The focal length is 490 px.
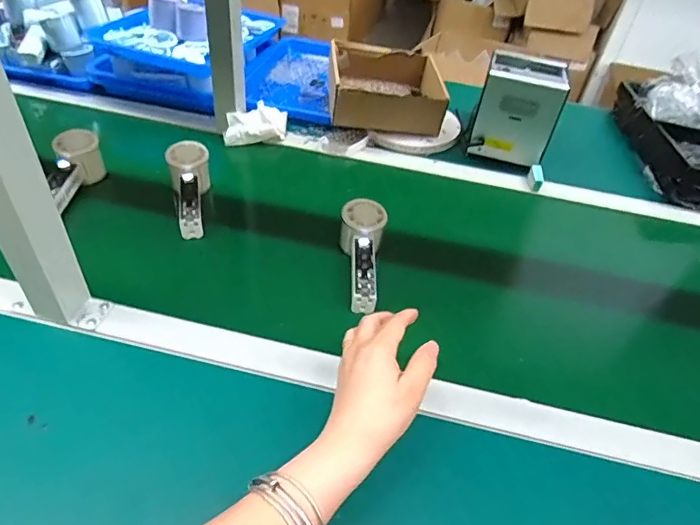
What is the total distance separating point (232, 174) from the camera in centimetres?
87.4

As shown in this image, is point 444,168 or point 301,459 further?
point 444,168

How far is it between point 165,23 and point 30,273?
0.64m

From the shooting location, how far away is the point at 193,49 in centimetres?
87.8

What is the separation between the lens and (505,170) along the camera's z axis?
82.1 cm

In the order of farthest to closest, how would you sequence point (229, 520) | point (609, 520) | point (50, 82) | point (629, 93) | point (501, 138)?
point (629, 93)
point (50, 82)
point (501, 138)
point (609, 520)
point (229, 520)

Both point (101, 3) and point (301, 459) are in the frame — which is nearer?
point (301, 459)

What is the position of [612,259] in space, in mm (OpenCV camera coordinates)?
(485, -5, 900)

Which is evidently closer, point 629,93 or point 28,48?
point 28,48

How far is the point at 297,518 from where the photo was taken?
12.81 inches

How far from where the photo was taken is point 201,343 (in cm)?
50.9

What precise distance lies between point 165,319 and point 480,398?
341mm

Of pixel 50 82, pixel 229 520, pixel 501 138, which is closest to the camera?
pixel 229 520

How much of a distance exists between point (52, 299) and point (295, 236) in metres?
0.30

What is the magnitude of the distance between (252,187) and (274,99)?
190 mm

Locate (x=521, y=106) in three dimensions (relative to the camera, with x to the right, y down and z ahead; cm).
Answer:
(27.0, -24.6, 76.5)

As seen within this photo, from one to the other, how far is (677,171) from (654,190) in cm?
4.5

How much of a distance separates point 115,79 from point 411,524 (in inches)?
34.62

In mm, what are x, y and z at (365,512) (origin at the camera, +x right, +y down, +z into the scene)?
(13, 202, 394)

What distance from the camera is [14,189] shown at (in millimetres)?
408

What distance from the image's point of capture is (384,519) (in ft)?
1.29

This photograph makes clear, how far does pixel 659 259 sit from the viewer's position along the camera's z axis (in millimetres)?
860

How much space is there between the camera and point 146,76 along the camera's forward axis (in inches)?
34.69
